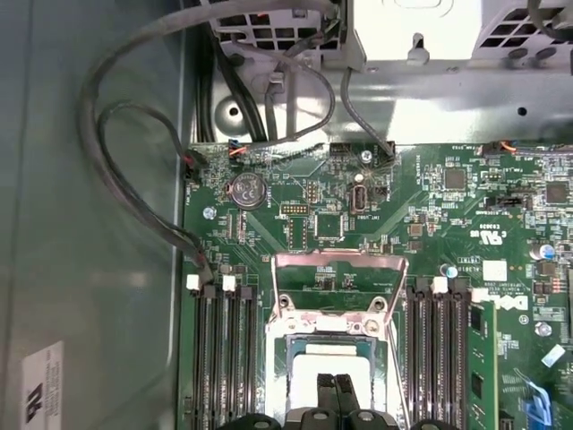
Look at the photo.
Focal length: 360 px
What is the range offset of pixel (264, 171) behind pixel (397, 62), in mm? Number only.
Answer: 82
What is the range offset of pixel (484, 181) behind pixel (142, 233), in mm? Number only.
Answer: 35
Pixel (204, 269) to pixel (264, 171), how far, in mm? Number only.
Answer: 68
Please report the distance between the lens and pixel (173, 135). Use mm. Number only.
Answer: 180
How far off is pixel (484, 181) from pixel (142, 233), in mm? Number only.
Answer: 191
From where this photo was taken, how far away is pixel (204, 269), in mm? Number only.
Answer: 194
